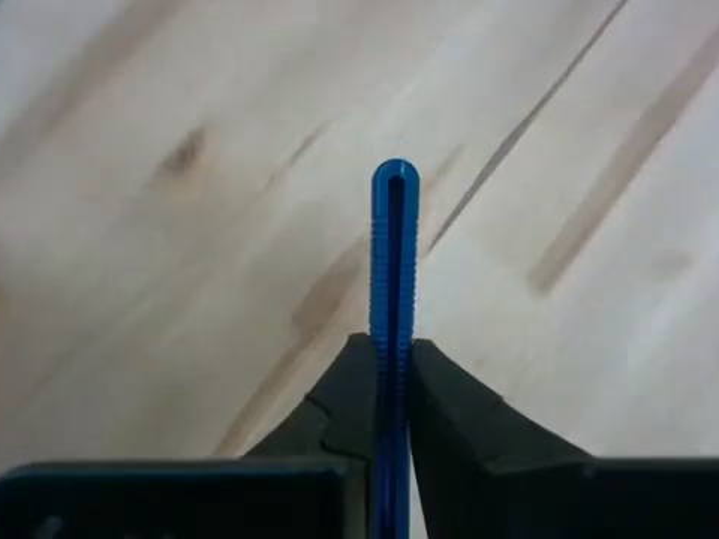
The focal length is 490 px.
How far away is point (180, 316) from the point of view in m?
0.149

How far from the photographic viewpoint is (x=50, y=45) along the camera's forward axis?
0.146m

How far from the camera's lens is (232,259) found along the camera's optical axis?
0.153 meters

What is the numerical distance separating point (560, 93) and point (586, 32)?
0.026m

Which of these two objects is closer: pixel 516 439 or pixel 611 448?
pixel 516 439

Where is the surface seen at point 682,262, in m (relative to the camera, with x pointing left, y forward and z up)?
(-0.118, 0.179, 0.002)

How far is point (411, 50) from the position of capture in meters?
0.167

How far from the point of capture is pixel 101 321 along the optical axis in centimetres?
14.5

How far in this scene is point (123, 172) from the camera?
14.8cm

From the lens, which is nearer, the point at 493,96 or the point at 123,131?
the point at 123,131

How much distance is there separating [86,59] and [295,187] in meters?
0.076

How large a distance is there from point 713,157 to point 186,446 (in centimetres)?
21.3

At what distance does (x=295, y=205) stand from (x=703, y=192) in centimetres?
15.1

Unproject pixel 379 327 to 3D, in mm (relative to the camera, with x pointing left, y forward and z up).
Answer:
(-4, 100, -12)

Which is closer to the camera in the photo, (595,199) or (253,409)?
(253,409)

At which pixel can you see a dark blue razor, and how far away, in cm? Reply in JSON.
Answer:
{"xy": [393, 238], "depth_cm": 9.8}

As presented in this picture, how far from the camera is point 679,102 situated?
0.184 meters

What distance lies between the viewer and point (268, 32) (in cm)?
15.9
